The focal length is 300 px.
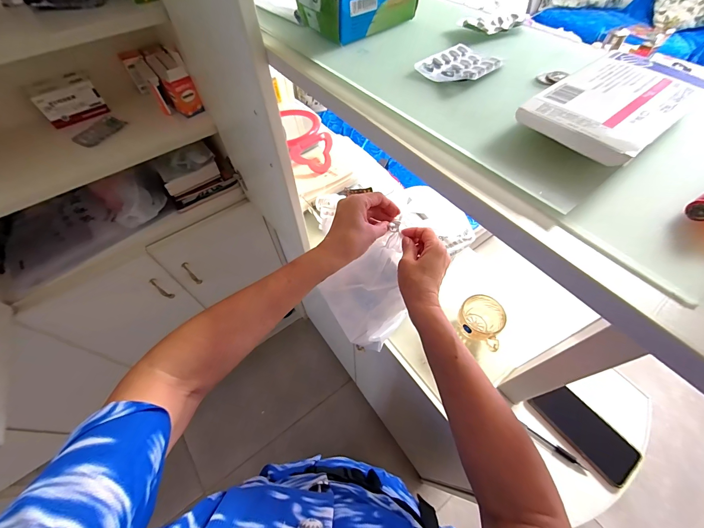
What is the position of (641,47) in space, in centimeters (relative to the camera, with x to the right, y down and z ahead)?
(158.5, -118.6, 161.6)

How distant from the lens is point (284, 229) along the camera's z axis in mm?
926

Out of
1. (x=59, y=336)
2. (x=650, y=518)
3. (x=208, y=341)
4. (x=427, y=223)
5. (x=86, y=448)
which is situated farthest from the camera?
(x=650, y=518)

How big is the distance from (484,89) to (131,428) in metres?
0.419

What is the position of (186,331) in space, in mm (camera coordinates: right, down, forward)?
(-179, 73, 319)

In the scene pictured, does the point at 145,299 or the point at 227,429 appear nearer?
the point at 145,299

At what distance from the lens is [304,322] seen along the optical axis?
1516mm

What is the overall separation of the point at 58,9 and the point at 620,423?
4.060 feet

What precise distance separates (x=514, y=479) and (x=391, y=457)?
1151 mm

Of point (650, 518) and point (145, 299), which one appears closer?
point (145, 299)

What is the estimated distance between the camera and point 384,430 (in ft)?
4.294

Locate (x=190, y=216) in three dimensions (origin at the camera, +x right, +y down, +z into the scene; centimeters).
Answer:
(-45.2, -13.2, 82.8)

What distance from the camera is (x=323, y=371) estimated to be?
4.670 feet

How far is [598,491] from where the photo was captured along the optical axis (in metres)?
0.452

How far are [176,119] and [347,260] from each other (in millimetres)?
633

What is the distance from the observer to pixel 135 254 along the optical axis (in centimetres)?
76.6

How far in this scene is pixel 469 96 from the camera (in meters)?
0.262

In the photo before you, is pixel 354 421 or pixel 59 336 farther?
pixel 354 421

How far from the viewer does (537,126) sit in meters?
0.210

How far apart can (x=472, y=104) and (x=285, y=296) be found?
0.277m

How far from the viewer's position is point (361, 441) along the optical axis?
1.305m

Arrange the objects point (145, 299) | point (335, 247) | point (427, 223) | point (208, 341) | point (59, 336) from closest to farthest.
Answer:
point (208, 341) → point (335, 247) → point (427, 223) → point (59, 336) → point (145, 299)

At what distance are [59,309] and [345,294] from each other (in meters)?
0.688
